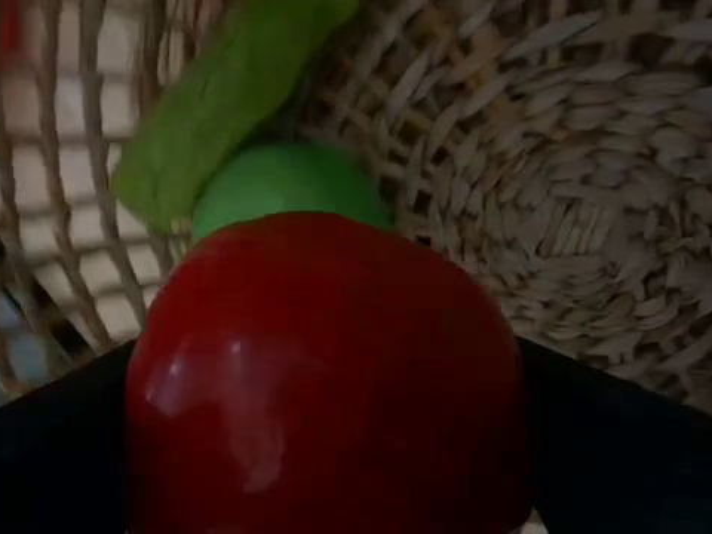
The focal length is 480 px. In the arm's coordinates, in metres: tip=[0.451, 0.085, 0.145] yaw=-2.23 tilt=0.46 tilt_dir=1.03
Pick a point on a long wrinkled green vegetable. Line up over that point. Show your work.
Long wrinkled green vegetable: at (233, 88)
Going straight down, the gripper lands at: (335, 355)
Gap right in the image ≈ -0.073 m
Gap up in the image ≈ 0.053 m
Image right, in the arm's axes = (cos(yaw), sin(yaw)) = (cos(-2.23), sin(-2.23)) = (-0.612, -0.790)
Image up, in the arm's axes = (-sin(yaw), cos(yaw)) = (0.790, -0.612)
Move = gap right × image right + gap up × image up = -0.073 × (-0.612, -0.790) + 0.053 × (0.790, -0.612) = (0.087, 0.025) m
Target = tip + move = (0.451, 0.085) + (0.087, 0.025) = (0.538, 0.110) m
Length of the move = √(0.087² + 0.025²) = 0.091 m
Lined up before moving (within 0.02 m)? 0.091 ≥ 0.02, so no
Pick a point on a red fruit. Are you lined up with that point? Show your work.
Red fruit: at (325, 402)
Going straight down, the gripper lands at: (335, 355)
Gap right in the image ≈ 0.012 m (measured in the arm's xy plane; from this camera angle, the point appears left of the landing spot)
Gap up in the image ≈ 0.017 m (measured in the arm's xy plane; from this camera angle, the point appears below the landing spot)
Image right, in the arm's axes = (cos(yaw), sin(yaw)) = (cos(-2.23), sin(-2.23)) = (-0.612, -0.790)
Image up, in the arm's axes = (-sin(yaw), cos(yaw)) = (0.790, -0.612)
Move = gap right × image right + gap up × image up = 0.012 × (-0.612, -0.790) + 0.017 × (0.790, -0.612) = (0.006, -0.020) m
Target = tip + move = (0.451, 0.085) + (0.006, -0.020) = (0.457, 0.065) m
Length of the move = √(0.006² + (-0.020)²) = 0.021 m
Lined up (within 0.02 m)? 0.021 ≥ 0.02, so no
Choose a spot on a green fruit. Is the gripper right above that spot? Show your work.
Green fruit: at (279, 178)
Going straight down, the gripper lands at: (335, 355)
Gap right in the image ≈ -0.049 m
Gap up in the image ≈ 0.023 m
Image right, in the arm's axes = (cos(yaw), sin(yaw)) = (cos(-2.23), sin(-2.23)) = (-0.612, -0.790)
Image up, in the arm's axes = (-sin(yaw), cos(yaw)) = (0.790, -0.612)
Move = gap right × image right + gap up × image up = -0.049 × (-0.612, -0.790) + 0.023 × (0.790, -0.612) = (0.048, 0.025) m
Target = tip + move = (0.451, 0.085) + (0.048, 0.025) = (0.499, 0.110) m
Length of the move = √(0.048² + 0.025²) = 0.054 m
Lined up (within 0.02 m)? 0.054 ≥ 0.02, so no
